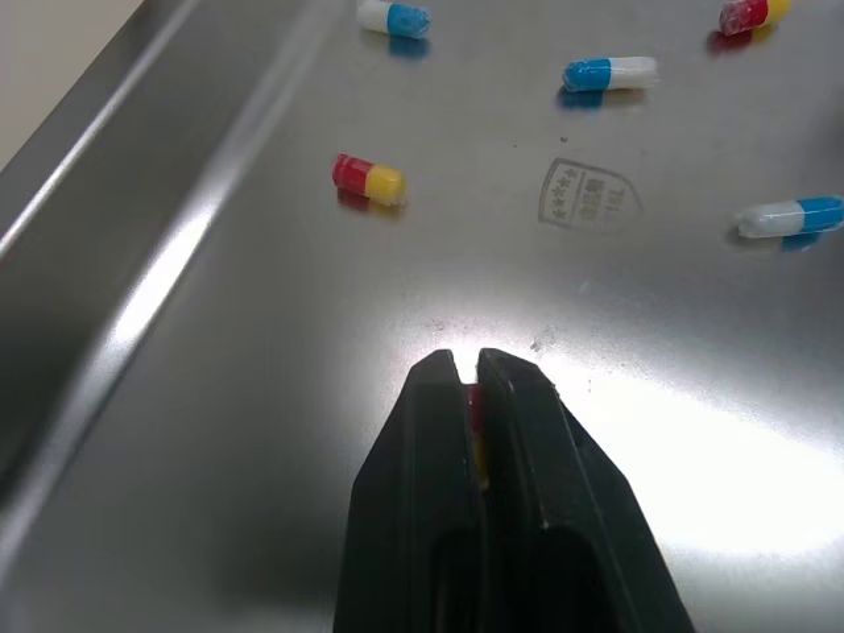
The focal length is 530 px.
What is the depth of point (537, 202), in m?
0.129
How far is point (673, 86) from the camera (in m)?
0.144
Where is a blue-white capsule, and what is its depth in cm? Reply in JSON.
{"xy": [608, 73], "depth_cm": 13.9}
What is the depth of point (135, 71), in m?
0.125
